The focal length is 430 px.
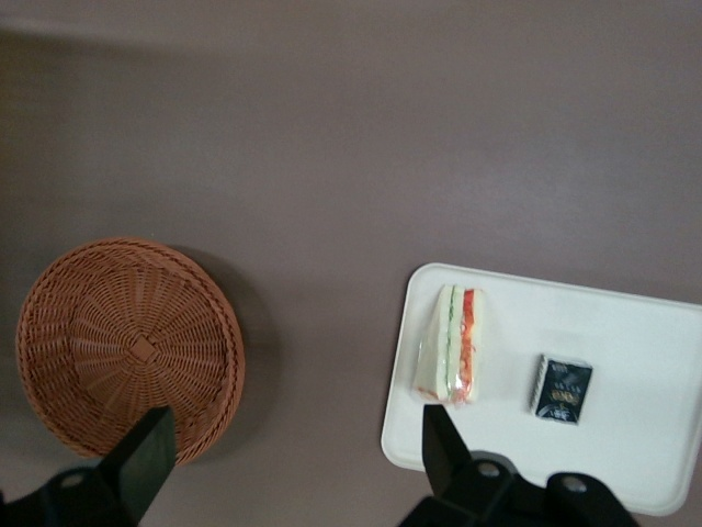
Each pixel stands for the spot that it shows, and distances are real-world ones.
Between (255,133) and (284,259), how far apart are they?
0.529 feet

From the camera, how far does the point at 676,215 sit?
500 mm

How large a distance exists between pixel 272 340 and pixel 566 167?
421mm

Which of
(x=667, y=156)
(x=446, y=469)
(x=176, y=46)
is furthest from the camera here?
(x=176, y=46)

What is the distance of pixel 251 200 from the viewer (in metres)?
0.536

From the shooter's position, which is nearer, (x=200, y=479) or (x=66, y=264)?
(x=66, y=264)

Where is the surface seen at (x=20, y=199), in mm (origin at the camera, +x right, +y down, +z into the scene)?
(-443, -93, 561)

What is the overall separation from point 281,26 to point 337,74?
0.293ft

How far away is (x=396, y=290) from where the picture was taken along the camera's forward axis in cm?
53.4

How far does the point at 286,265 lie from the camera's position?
0.541 meters

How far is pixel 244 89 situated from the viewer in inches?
20.63

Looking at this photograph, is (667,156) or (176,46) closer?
(667,156)

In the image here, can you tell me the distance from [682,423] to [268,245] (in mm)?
560

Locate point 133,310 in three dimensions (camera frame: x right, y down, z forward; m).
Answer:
(-0.286, 0.053, 0.548)

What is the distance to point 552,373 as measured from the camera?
50.2cm

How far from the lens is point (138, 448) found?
0.381ft

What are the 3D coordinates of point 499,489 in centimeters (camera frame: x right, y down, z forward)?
(3.3, 5.0, 9.7)

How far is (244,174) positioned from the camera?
0.534 m

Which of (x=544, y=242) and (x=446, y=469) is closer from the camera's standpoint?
(x=446, y=469)

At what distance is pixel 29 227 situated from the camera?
1.851 ft

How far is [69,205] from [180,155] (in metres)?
0.167

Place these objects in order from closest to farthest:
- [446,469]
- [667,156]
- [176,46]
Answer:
[446,469], [667,156], [176,46]

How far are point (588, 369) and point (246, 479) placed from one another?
18.17 inches
